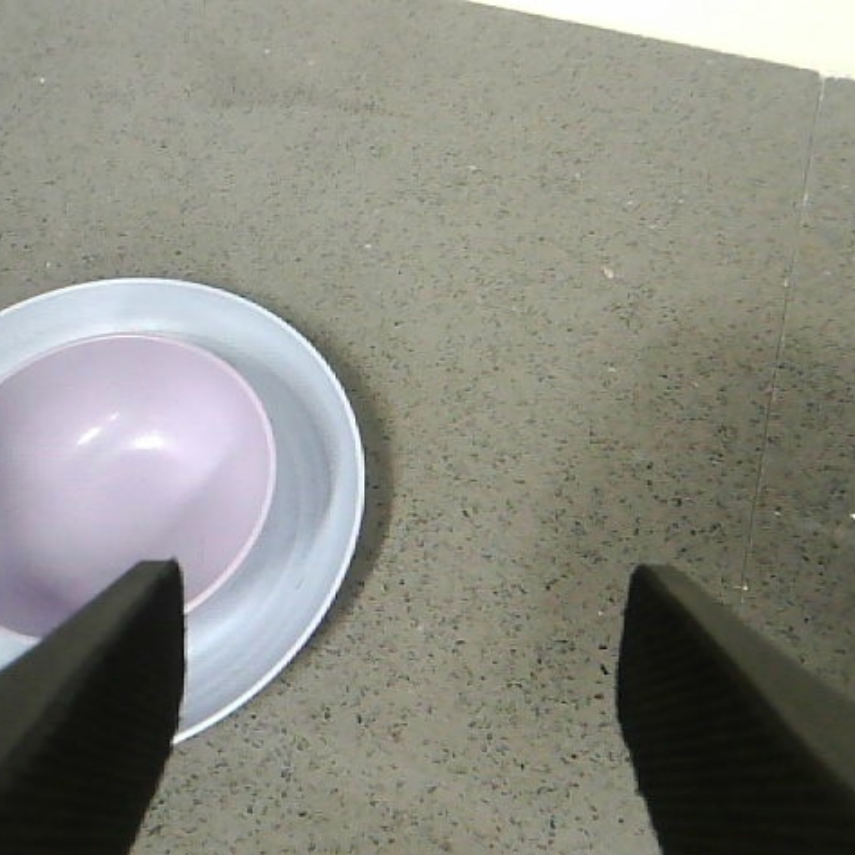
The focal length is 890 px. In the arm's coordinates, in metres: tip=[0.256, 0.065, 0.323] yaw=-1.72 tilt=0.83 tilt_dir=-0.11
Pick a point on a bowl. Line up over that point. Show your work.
Bowl: pixel (118, 451)
Going straight down, the gripper lands at: (419, 774)
Gap right in the image ≈ -0.137 m
Gap up in the image ≈ 0.134 m
Image right, in the arm's axes = (cos(yaw), sin(yaw)) = (cos(-1.72), sin(-1.72)) = (-0.149, -0.989)
Image up, in the arm's axes = (-sin(yaw), cos(yaw)) = (0.989, -0.149)
Move = gap right × image right + gap up × image up = -0.137 × (-0.149, -0.989) + 0.134 × (0.989, -0.149) = (0.153, 0.116) m
Target = tip + move = (0.256, 0.065) + (0.153, 0.116) = (0.409, 0.181) m
Distance to move = √(0.153² + 0.116²) = 0.192 m
Lined up already (within 0.02 m)? 0.192 ≥ 0.02, so no
